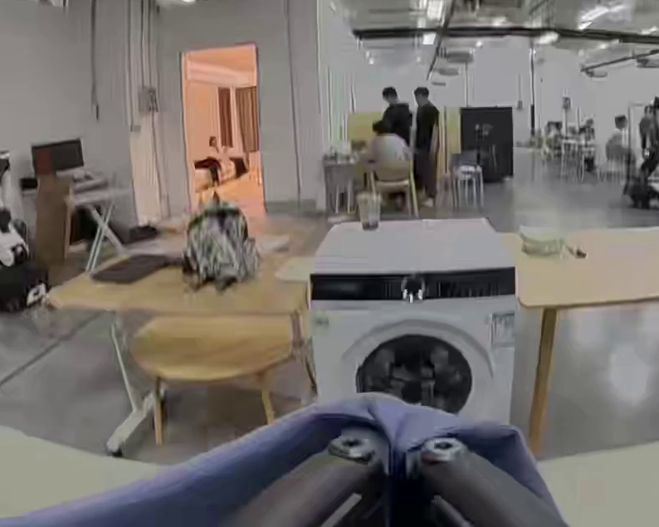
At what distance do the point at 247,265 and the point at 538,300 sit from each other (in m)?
0.932

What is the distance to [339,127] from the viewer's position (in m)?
7.046

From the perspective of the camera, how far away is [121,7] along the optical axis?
520.5 cm

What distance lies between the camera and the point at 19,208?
15.590ft

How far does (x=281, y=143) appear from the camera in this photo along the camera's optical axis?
6136 millimetres

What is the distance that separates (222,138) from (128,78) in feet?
6.122

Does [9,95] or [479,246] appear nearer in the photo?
[479,246]

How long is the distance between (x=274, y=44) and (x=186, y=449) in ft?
17.606

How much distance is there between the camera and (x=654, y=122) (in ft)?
16.386

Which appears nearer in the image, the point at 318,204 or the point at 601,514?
the point at 601,514

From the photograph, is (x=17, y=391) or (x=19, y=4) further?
(x=19, y=4)

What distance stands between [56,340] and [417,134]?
4880mm

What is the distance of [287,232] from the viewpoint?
5093 millimetres

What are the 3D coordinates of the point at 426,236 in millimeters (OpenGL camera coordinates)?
(327, 91, -1573)

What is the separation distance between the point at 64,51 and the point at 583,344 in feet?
21.164

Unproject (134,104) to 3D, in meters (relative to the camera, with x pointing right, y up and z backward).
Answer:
(-2.617, 2.016, -5.689)

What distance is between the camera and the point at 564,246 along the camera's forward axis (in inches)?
64.89

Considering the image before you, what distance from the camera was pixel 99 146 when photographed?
225.14 inches

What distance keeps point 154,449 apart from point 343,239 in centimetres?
119.6

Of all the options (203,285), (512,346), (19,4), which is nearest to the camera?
(512,346)

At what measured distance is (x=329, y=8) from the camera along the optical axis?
20.389ft

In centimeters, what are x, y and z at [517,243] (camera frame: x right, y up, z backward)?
(73.2, 7.0, -174.2)

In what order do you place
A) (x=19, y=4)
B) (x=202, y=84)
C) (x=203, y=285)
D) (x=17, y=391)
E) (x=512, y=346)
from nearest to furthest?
(x=512, y=346) < (x=203, y=285) < (x=17, y=391) < (x=19, y=4) < (x=202, y=84)
